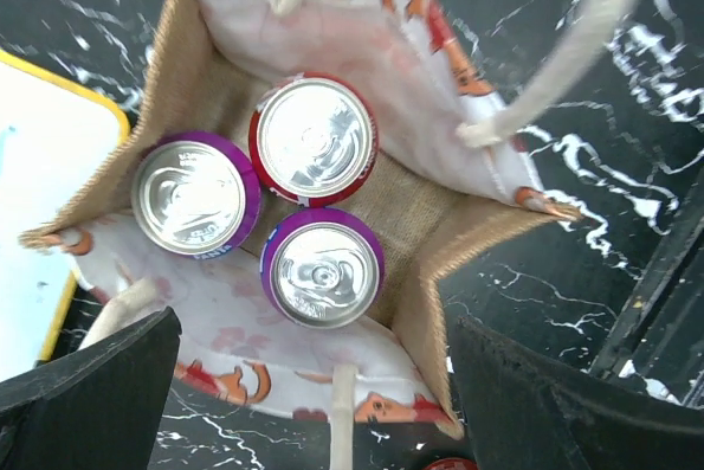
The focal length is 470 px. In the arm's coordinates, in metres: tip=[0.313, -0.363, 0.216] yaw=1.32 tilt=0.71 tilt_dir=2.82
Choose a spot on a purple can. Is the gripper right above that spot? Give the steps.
Purple can: pixel (321, 261)
Spot straight below the gripper: (305, 274)
Offset right in the image ~ 0.007 m
Offset up in the image ~ 0.007 m
Image right, in the arm's axes = (cos(yaw), sin(yaw)) = (cos(1.32), sin(1.32)) = (0.248, 0.969)
Image up, in the arm's axes = (-sin(yaw), cos(yaw)) = (-0.969, 0.248)
Move = offset right * image right + offset up * image up = 0.007 * (0.248, 0.969) + 0.007 * (-0.969, 0.248) = (-0.005, 0.009) m
Goal = tip + move = (0.313, -0.363) + (-0.005, 0.009) = (0.308, -0.354) m
Distance to move = sqrt((-0.005)**2 + 0.009**2) = 0.010 m
Lined up (within 0.02 m)? 0.010 < 0.02, so yes
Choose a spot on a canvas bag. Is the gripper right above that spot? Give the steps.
Canvas bag: pixel (363, 372)
Spot straight below the gripper: (305, 274)
Offset right in the image ~ 0.028 m
Offset up in the image ~ -0.049 m
Image right, in the arm's axes = (cos(yaw), sin(yaw)) = (cos(1.32), sin(1.32)) = (0.248, 0.969)
Image up, in the arm's axes = (-sin(yaw), cos(yaw)) = (-0.969, 0.248)
Move = offset right * image right + offset up * image up = 0.028 * (0.248, 0.969) + (-0.049) * (-0.969, 0.248) = (0.054, 0.015) m
Goal = tip + move = (0.313, -0.363) + (0.054, 0.015) = (0.367, -0.348) m
Distance to move = sqrt(0.054**2 + 0.015**2) = 0.056 m
Lined up (within 0.02 m)? 0.056 >= 0.02, so no
